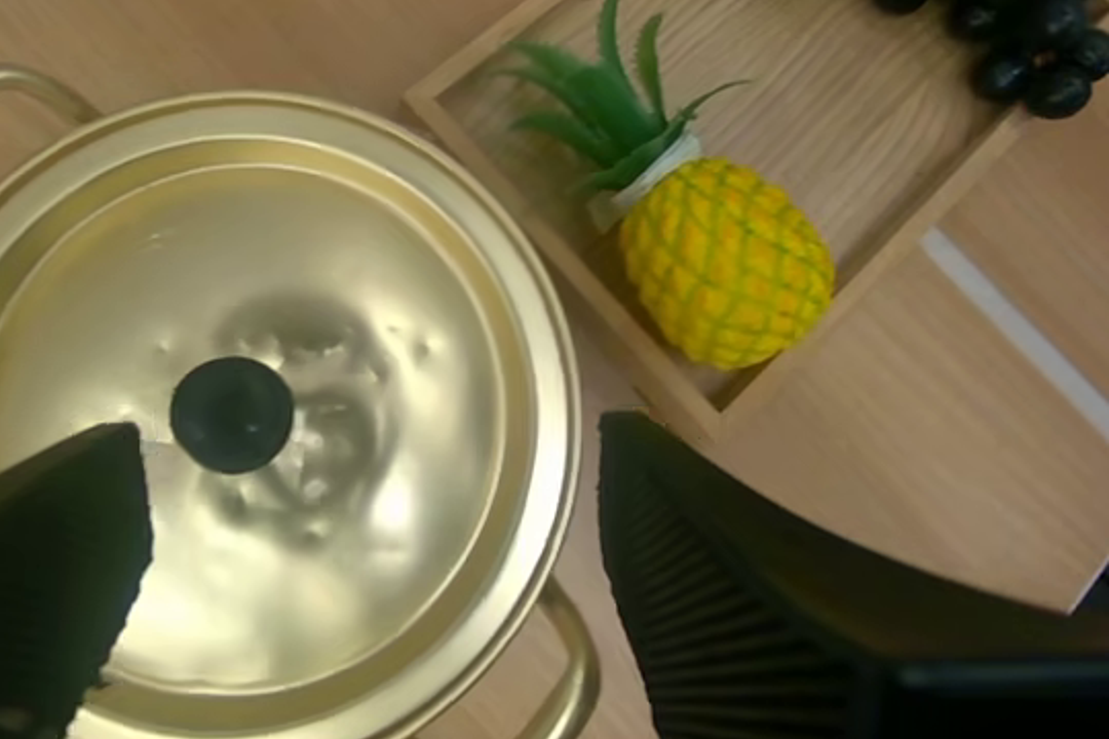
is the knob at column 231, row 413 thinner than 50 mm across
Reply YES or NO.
YES.

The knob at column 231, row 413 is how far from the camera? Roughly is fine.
17 cm.

